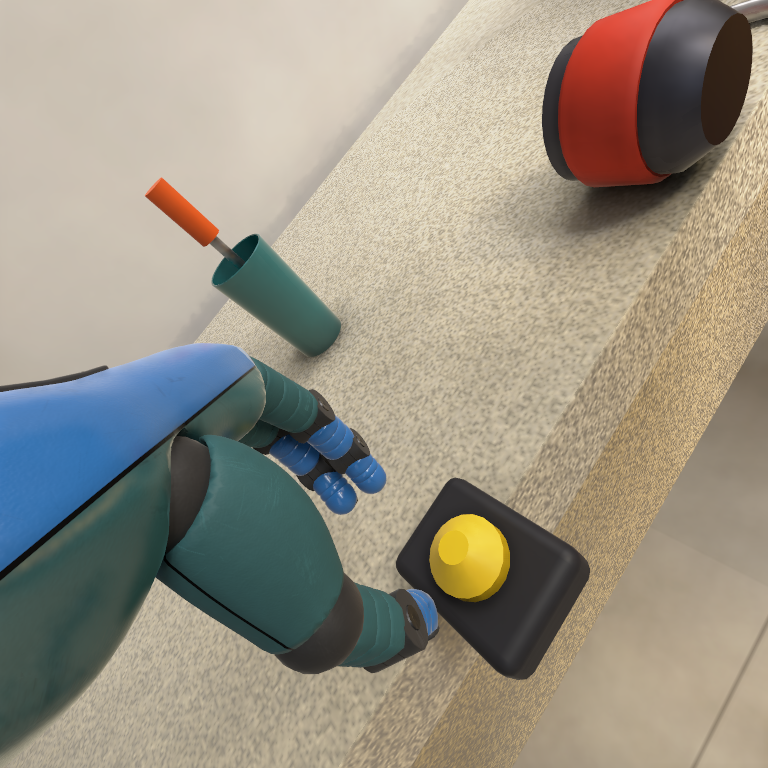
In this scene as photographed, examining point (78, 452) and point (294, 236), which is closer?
point (78, 452)

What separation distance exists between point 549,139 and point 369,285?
0.790ft

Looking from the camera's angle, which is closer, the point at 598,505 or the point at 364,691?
the point at 364,691

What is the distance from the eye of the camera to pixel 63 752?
1.283ft

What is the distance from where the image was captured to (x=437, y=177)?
21.94 inches

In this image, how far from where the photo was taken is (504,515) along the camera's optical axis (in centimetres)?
22.3

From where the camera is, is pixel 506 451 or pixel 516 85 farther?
pixel 516 85

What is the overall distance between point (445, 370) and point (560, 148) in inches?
7.46

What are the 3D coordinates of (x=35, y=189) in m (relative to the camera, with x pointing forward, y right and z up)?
(0.626, -0.499, 0.278)

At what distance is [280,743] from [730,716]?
0.808m

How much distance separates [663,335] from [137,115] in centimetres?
77.6

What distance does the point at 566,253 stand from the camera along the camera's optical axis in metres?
0.356

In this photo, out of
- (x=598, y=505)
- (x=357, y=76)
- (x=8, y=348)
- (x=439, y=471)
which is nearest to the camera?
(x=439, y=471)

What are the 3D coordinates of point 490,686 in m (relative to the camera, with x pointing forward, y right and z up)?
(0.406, 0.099, -0.281)

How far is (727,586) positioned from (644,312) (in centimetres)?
76.0

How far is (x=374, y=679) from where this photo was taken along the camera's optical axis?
0.263 meters

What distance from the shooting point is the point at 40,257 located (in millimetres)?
650

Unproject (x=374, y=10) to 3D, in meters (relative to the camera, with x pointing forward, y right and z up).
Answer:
(0.835, -0.018, 0.713)

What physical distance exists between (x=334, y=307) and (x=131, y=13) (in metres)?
0.547

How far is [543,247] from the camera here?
376 mm

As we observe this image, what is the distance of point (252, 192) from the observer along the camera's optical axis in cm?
79.9

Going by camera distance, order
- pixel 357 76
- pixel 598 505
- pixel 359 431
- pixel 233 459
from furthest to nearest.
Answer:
pixel 357 76 → pixel 598 505 → pixel 359 431 → pixel 233 459

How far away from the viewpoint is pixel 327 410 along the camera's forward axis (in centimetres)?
17.3
